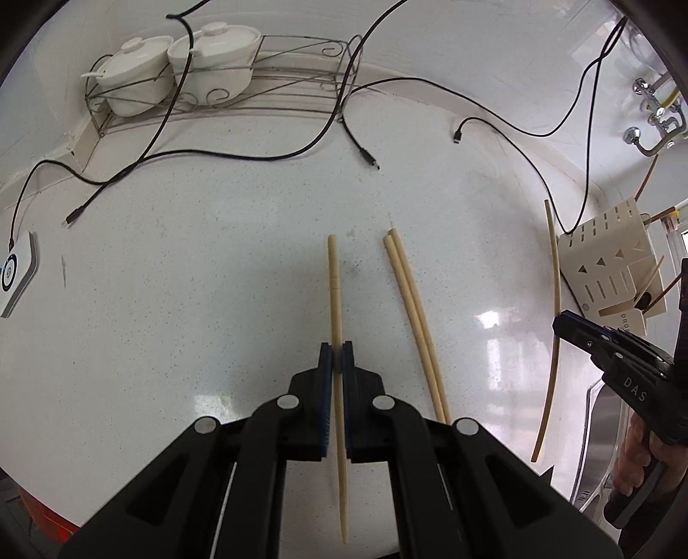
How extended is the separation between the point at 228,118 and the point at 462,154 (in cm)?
30.2

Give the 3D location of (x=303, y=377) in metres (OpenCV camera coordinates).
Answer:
(-0.014, 0.034, 0.096)

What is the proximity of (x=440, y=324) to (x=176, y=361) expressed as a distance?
0.221 meters

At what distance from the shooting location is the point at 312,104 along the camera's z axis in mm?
258

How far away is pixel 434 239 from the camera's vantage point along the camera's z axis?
0.813ft

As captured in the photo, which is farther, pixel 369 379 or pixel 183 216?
pixel 183 216

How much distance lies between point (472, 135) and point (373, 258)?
11.87 inches

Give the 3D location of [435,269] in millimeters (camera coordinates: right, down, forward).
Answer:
(90, -18, 238)

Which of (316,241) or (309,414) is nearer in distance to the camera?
(309,414)

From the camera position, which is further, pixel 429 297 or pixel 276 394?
pixel 429 297

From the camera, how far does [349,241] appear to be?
223 millimetres

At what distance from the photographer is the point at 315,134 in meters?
0.248

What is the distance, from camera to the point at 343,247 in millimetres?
220

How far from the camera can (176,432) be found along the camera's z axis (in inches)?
5.84

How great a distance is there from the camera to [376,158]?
0.258 m

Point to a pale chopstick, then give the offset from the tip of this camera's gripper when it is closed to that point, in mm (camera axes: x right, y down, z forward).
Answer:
(334,301), offset (-3, -28, 9)

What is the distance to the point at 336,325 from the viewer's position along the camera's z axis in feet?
0.442

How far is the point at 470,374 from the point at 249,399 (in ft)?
0.641
